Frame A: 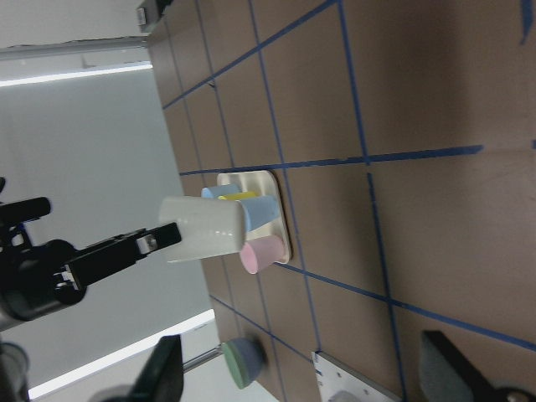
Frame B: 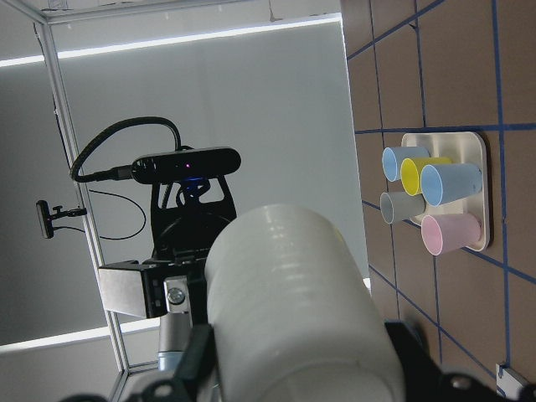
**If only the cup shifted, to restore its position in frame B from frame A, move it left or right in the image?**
Right

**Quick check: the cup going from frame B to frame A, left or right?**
Left

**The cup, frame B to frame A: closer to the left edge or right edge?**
Left edge

